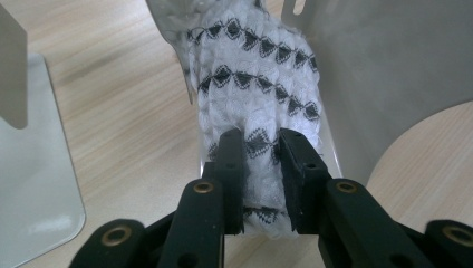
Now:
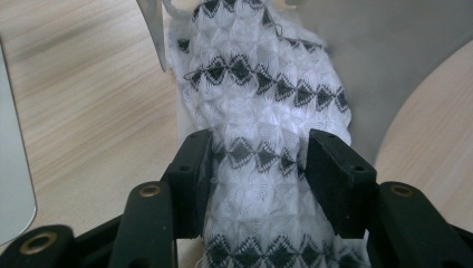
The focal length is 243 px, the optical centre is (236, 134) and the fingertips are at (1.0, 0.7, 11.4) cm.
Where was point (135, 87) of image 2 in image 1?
[163, 111]
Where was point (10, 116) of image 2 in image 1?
[59, 135]
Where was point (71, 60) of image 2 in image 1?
[107, 85]
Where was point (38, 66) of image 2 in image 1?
[79, 90]
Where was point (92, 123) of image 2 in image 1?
[127, 143]
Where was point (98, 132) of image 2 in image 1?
[133, 151]
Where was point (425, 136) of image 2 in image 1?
[413, 163]
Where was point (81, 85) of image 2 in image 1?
[117, 108]
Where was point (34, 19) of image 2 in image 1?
[73, 45]
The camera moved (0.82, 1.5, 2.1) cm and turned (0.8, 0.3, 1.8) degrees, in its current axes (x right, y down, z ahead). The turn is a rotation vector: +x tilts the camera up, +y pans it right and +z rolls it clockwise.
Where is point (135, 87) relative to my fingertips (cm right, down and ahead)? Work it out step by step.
Same point in image 1: (163, 111)
Lens distortion: small
Corrected for the turn = (163, 111) rotated by (-0.8, -0.3, -1.8) degrees = (161, 117)
Shift in y = 117 - 87 = 30 px
Pixels from centre = 117 - 134 = -17 px
Depth = (focal length × move down - pixels from centre × move ahead) / shift = (243 × 1.5 - (-17) × 2.1) / 30 = (364.5 - (-35.7)) / 30 = 400.2 / 30 = 13.3 cm
Right of the camera = (x - centre x) × depth / focal length = (135 - 236) × 13.3 / 243 = -5.5 cm
Down from the camera = (y - centre y) × depth / focal length = (87 - 134) × 13.3 / 243 = -2.6 cm
Offset = (right, down, depth) - fingertips = (-5.5, -2.6, 13.3) - (1.0, 0.7, 11.4) = (-6.5, -3.3, 1.9) cm
Would closing now pinch that exact spot? no
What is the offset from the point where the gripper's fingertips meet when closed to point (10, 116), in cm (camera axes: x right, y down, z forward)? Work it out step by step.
Same point in image 1: (59, 135)
Lens distortion: small
Corrected for the turn = (59, 135) rotated by (-0.8, -0.3, -1.8) degrees = (57, 144)
Shift in x = 57 - 10 = 47 px
Pixels from centre = 57 - 236 = -179 px
Depth = (focal length × move right - pixels from centre × move ahead) / shift = (243 × 0.82 - (-179) × 2.1) / 47 = (199.26 - (-375.9)) / 47 = 575.16 / 47 = 12.2 cm
Right of the camera ≈ -11.5 cm
Down from the camera ≈ -0.9 cm
Offset = (right, down, depth) - fingertips = (-11.5, -0.9, 12.2) - (1.0, 0.7, 11.4) = (-12.5, -1.6, 0.8) cm
Would closing now pinch that exact spot? no
